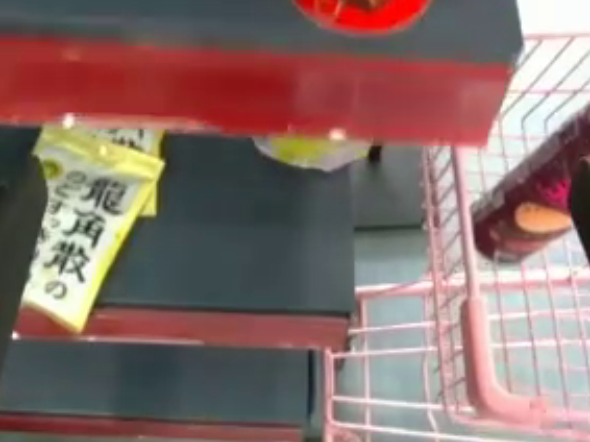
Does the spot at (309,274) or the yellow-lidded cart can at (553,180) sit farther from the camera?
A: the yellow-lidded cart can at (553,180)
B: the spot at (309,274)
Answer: B
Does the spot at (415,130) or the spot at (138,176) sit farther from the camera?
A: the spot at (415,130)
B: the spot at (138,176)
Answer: B
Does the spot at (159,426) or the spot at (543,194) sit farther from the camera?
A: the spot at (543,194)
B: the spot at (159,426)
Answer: B
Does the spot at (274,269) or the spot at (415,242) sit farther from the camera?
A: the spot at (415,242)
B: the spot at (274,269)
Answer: A
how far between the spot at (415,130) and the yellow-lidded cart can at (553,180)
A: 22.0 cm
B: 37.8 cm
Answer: A
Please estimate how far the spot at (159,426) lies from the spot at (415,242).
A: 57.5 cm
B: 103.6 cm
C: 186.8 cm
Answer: A
